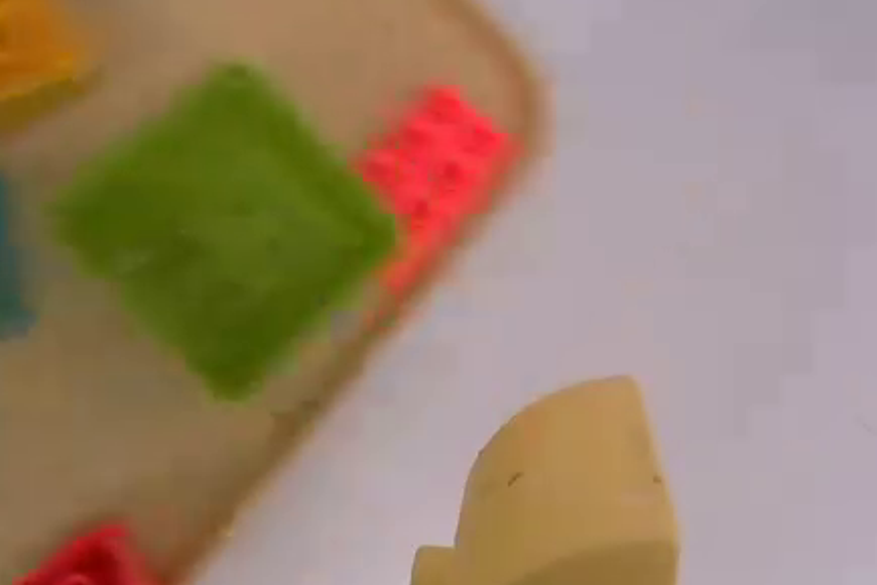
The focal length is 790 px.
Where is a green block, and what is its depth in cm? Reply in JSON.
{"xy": [224, 220], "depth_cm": 19.6}
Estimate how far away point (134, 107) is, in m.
0.225
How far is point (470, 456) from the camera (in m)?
0.252
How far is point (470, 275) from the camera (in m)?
0.257
